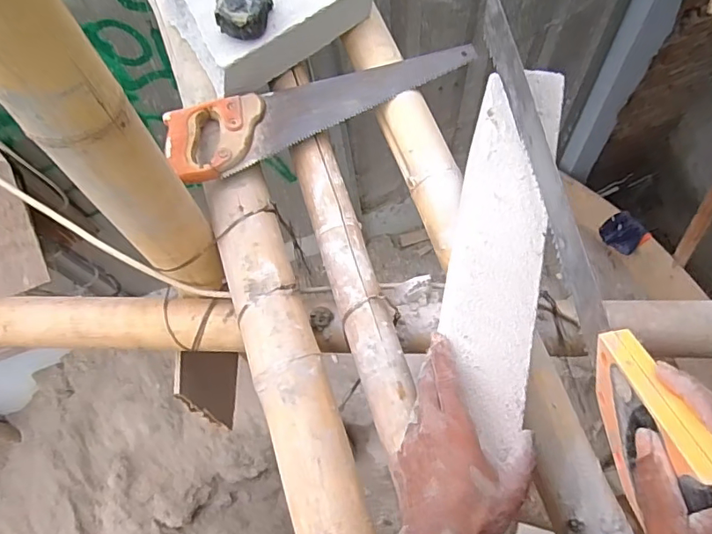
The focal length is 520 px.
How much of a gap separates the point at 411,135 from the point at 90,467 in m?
2.51

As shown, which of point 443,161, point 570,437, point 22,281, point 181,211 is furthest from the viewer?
point 22,281

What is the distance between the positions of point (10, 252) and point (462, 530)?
4.370 feet

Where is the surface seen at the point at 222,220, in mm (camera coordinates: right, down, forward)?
(-180, -63, 711)

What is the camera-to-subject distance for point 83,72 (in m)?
0.46

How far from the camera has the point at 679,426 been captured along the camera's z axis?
0.28 meters

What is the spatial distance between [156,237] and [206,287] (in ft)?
0.45

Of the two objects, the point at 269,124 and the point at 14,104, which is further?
the point at 269,124

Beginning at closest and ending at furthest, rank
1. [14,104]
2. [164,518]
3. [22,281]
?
[14,104] < [22,281] < [164,518]

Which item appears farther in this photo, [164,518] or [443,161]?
[164,518]

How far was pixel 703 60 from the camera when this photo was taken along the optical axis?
214.9 cm

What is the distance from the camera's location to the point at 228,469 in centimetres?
216.5

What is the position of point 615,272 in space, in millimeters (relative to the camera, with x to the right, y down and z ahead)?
(1280, 26, 2483)

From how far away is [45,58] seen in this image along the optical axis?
429 millimetres

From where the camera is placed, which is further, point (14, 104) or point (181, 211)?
point (181, 211)

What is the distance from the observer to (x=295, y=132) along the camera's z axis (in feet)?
2.48

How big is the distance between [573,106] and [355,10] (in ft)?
5.24

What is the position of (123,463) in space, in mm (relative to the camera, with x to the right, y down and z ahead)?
(-985, 837, 2236)

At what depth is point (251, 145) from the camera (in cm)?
72.4

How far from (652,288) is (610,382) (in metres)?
2.34

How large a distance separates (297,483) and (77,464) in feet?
7.89

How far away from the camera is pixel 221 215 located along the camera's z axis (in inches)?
28.15

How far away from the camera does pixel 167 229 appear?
0.65 m
